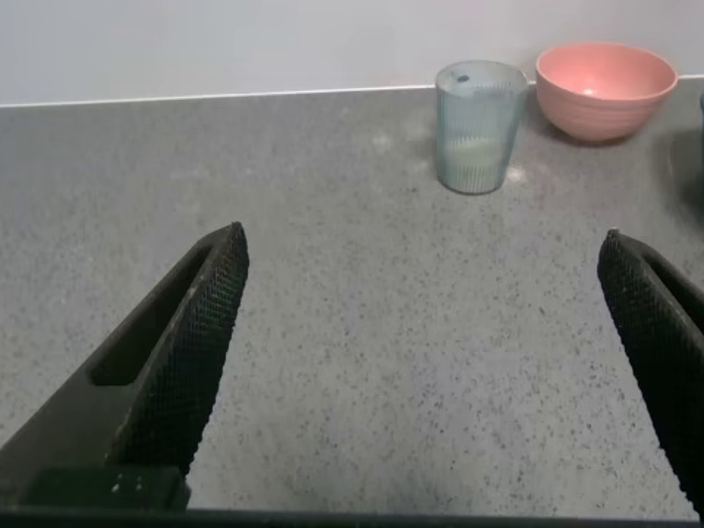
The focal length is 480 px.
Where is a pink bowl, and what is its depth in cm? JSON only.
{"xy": [606, 82], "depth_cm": 56.6}
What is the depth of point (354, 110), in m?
0.63
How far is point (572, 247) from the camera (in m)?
0.43
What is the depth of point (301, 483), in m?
0.29
